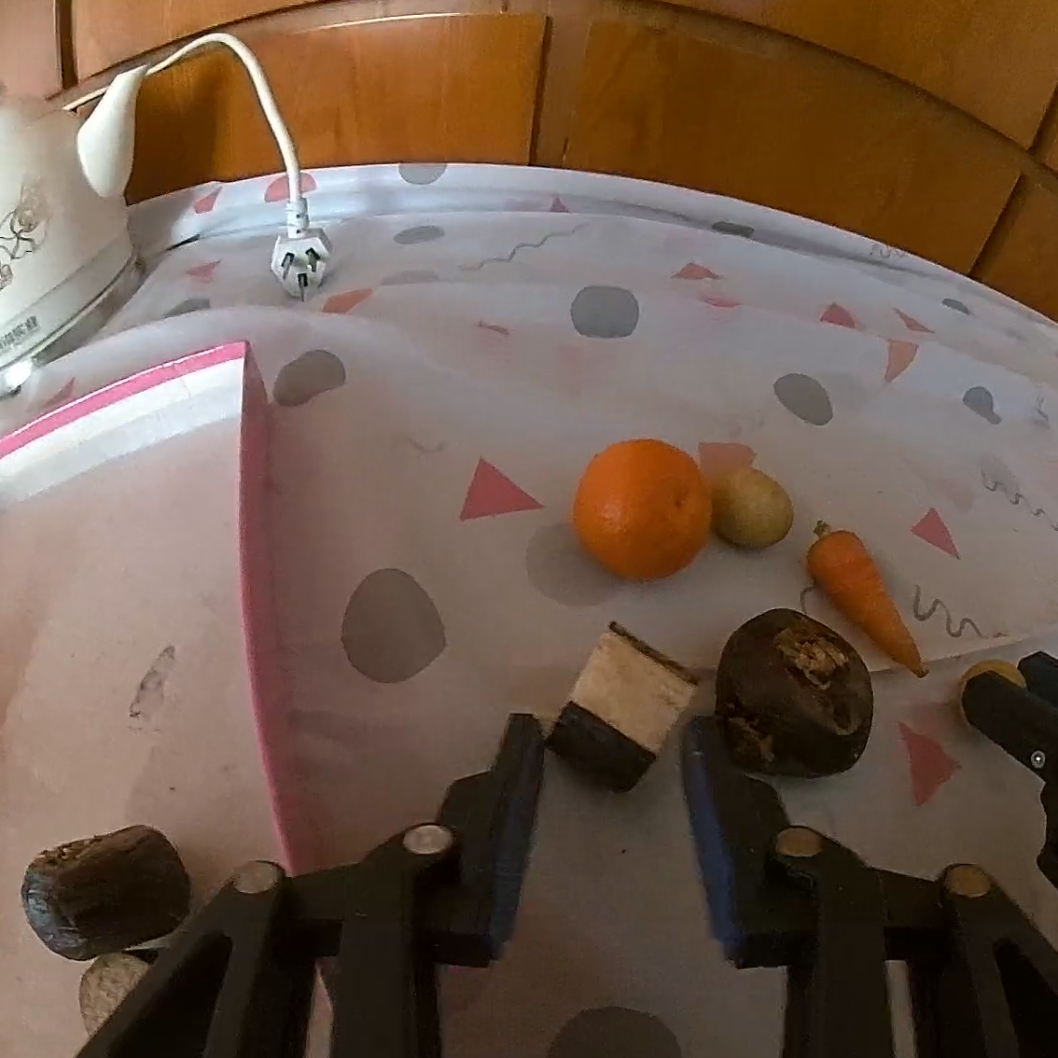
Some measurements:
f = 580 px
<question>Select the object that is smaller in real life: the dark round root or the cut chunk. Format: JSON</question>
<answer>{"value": "cut chunk"}</answer>
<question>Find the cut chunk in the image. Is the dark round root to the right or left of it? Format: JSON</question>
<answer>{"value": "right"}</answer>
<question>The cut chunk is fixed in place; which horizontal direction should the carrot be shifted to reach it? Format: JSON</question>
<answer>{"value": "left"}</answer>
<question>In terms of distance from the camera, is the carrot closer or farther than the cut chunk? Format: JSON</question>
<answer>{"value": "farther"}</answer>
